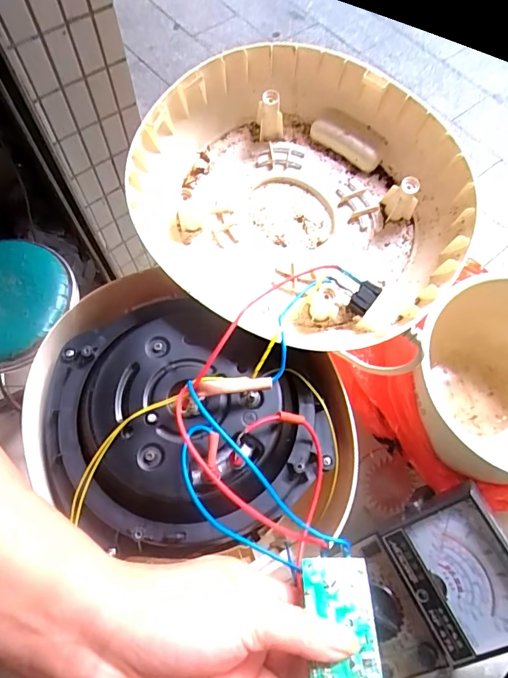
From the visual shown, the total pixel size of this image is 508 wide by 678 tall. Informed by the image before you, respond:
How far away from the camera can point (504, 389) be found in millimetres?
521

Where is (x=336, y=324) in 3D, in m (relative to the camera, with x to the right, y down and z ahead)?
(0.069, -0.012, 0.365)

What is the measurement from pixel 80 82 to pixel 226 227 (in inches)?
28.31

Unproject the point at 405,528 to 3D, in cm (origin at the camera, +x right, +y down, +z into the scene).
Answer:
(12.8, 16.0, 37.1)

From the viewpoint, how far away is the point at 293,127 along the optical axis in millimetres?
412

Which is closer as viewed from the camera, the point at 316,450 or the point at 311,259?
the point at 316,450

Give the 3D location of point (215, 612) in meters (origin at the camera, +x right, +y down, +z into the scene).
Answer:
(-0.019, 0.132, 0.213)

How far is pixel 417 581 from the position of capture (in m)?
0.359

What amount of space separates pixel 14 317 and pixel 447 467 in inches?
34.18

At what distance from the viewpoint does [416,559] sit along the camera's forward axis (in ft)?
1.190

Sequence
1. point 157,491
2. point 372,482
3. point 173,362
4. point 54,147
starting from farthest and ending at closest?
point 54,147, point 372,482, point 173,362, point 157,491

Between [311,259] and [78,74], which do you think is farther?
[78,74]

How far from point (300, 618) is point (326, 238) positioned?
285mm

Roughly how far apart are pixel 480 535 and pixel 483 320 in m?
0.221

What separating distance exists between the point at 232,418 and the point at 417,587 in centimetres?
21.3

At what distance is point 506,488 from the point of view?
1.419 feet

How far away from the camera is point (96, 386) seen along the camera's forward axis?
313 mm

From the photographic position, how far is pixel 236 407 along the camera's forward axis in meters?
0.316

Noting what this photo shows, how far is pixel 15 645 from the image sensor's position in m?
0.208

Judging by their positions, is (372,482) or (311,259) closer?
(311,259)

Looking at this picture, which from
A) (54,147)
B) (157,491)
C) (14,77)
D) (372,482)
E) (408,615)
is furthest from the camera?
(54,147)

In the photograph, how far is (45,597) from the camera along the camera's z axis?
209mm

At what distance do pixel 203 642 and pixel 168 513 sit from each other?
10.8 centimetres
